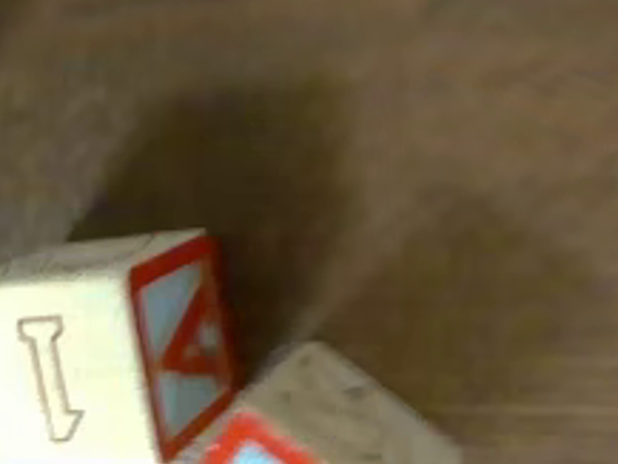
proximity winner the spot at x=72, y=160 vs the spot at x=488, y=55 = spot at x=488, y=55
viewer distance to the spot at x=240, y=27 (cm) = 15
the spot at x=135, y=459 depth from viewpoint (cm) = 13
